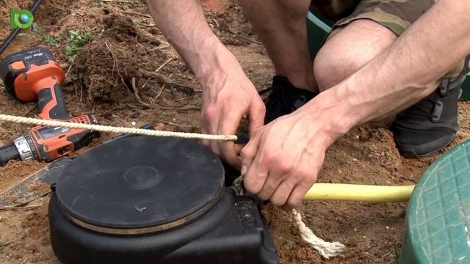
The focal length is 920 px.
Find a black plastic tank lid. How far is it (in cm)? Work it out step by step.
Pixel: (139, 182)
Opposite edges: (56, 192), (223, 171)
Apparent size = √((223 - 56)² + (192 - 171)²) = 168 px
Actual size ≈ 21.9 cm
Depth = focal length · actual size / apparent size = 920 · 21.9 / 168 = 119.9 cm
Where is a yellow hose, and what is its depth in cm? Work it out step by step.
Pixel: (359, 192)
Opposite edges: (308, 192), (410, 193)
Apparent size = √((410 - 308)² + (193 - 192)²) = 102 px
Actual size ≈ 14.6 cm
Depth = focal length · actual size / apparent size = 920 · 14.6 / 102 = 131.7 cm
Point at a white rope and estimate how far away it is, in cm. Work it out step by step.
Pixel: (304, 230)
Opposite edges: (233, 180), (339, 254)
Apparent size = √((339 - 233)² + (254 - 180)²) = 129 px
Actual size ≈ 18.5 cm
Depth = focal length · actual size / apparent size = 920 · 18.5 / 129 = 131.9 cm
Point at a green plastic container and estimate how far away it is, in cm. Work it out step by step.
Pixel: (324, 28)
Opposite edges: (307, 26), (468, 91)
Apparent size = √((468 - 307)² + (91 - 26)²) = 174 px
Actual size ≈ 33.3 cm
Depth = focal length · actual size / apparent size = 920 · 33.3 / 174 = 176.1 cm
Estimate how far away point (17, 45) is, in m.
1.950
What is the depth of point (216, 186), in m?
1.193
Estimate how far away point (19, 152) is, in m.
1.518
